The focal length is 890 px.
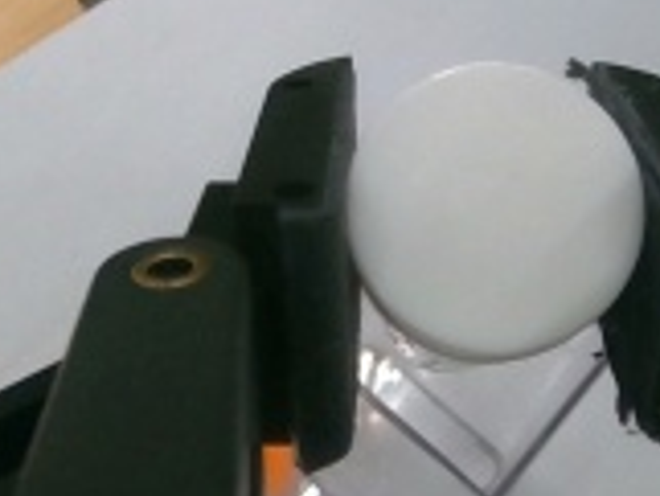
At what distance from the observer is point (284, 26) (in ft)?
1.092

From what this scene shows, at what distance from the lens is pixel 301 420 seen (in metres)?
0.090

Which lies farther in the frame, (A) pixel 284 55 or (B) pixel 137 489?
(A) pixel 284 55

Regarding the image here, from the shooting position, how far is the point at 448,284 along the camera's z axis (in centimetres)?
9.3

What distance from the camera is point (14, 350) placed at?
0.261m

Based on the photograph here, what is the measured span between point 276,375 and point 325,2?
27.4 centimetres

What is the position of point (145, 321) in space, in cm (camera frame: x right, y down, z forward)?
(-1.5, 0.6, 7.4)

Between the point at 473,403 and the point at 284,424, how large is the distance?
178 mm

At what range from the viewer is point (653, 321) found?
89mm

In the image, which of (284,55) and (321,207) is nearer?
(321,207)

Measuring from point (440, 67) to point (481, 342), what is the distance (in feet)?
0.816

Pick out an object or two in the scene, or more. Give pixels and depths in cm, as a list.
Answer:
- white round cap (493, 211): 9.4 cm

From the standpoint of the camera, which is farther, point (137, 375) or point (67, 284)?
point (67, 284)

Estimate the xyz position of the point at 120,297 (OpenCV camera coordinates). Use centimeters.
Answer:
(-1.7, 0.4, 7.7)

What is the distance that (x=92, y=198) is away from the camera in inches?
11.34

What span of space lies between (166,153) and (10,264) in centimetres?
6.0

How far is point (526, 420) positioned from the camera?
0.847 feet

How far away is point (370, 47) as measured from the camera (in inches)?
13.04
